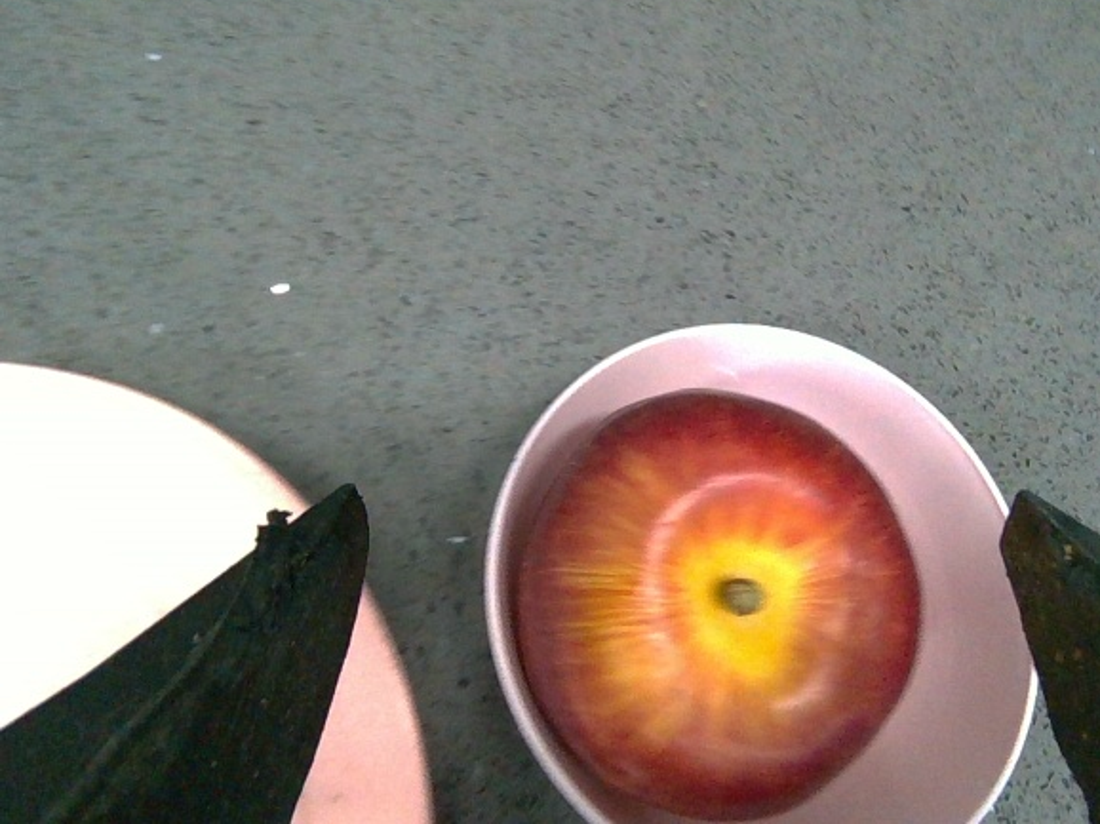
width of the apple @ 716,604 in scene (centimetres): 7.0
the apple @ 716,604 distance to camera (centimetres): 12.6
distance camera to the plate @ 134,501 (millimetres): 169
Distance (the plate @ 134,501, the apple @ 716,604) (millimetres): 132
